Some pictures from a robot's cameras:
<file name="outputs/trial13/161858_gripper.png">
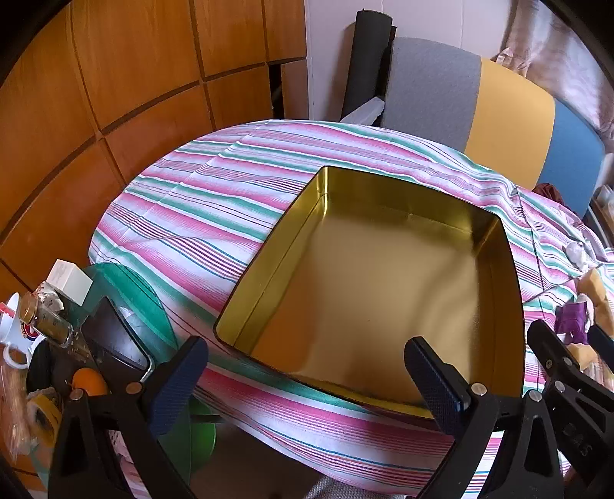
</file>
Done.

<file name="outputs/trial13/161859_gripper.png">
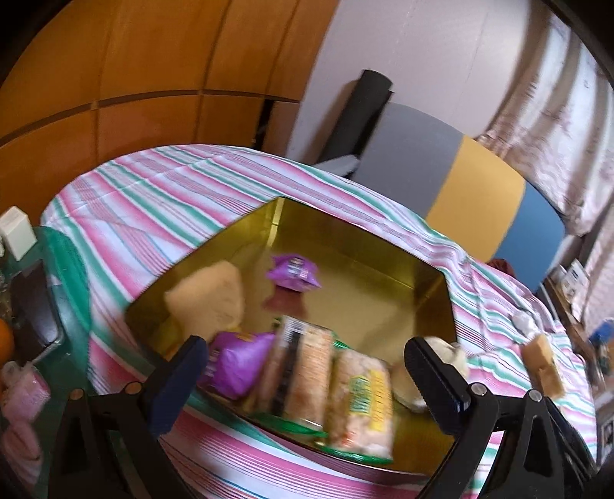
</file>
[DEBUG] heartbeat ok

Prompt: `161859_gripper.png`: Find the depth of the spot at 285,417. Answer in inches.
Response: 5.4

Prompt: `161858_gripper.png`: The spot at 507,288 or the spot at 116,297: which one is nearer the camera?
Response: spot at 507,288

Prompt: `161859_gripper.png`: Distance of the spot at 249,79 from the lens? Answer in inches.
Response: 27.9

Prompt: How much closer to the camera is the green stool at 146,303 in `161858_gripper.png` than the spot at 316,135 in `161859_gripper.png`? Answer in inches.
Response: 38.9

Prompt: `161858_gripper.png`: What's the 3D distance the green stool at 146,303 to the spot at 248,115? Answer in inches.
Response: 34.8

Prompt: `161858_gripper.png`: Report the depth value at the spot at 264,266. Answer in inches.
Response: 9.3

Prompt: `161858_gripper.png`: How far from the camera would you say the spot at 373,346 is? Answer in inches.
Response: 8.5

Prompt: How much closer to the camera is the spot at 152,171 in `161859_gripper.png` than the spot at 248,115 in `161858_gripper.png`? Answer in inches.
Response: 16.3

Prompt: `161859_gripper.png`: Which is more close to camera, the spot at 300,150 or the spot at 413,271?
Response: spot at 413,271

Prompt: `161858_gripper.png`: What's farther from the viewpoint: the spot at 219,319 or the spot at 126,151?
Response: spot at 126,151

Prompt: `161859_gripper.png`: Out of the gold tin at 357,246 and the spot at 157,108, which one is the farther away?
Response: spot at 157,108

